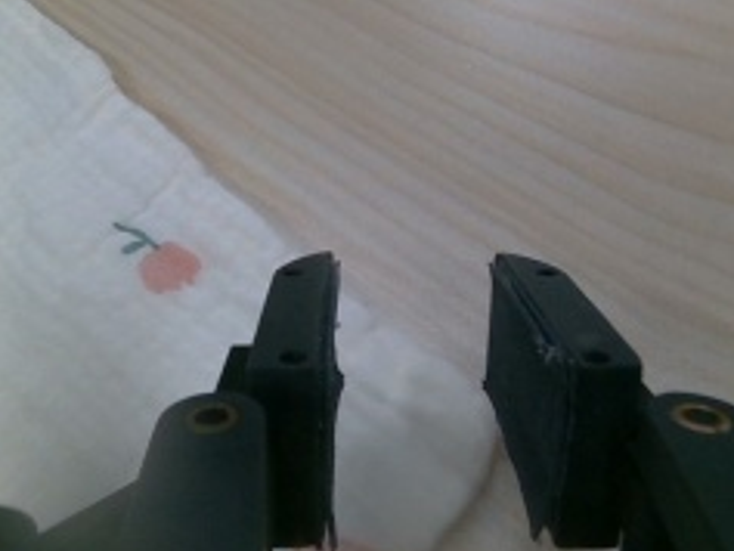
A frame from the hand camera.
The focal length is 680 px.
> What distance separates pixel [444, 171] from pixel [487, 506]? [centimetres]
7.4
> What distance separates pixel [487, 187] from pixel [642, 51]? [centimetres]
5.3
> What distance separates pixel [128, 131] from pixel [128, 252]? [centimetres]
4.1
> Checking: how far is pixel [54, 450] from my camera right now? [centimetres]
13.8
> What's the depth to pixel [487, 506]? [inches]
4.6
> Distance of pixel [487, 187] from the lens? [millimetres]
150
